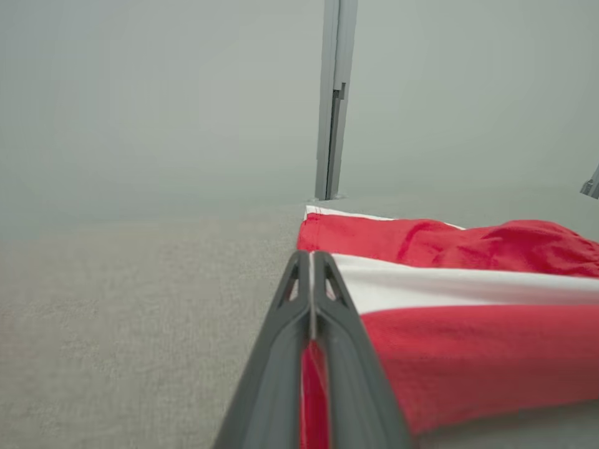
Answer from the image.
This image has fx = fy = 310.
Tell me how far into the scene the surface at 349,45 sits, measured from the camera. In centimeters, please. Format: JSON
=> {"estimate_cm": 64.2}
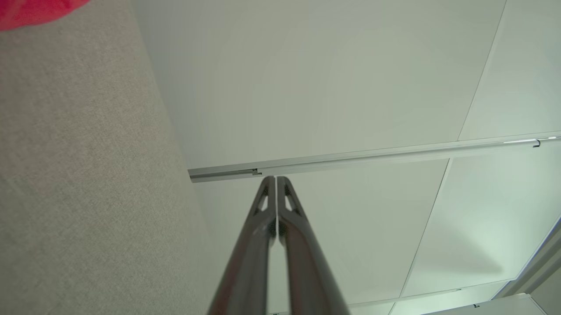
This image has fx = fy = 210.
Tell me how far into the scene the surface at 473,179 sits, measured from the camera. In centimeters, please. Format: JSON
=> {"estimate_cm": 90.9}
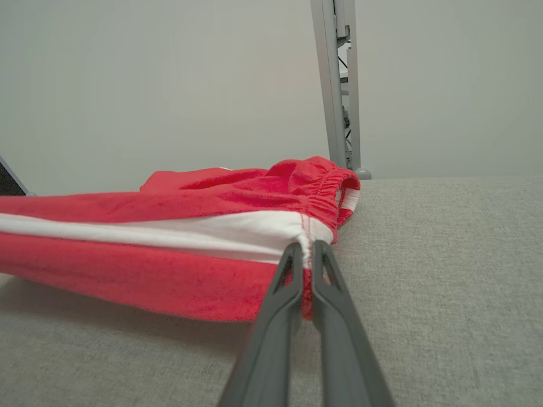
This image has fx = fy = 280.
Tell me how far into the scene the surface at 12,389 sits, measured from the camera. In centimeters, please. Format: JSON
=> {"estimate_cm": 16.9}
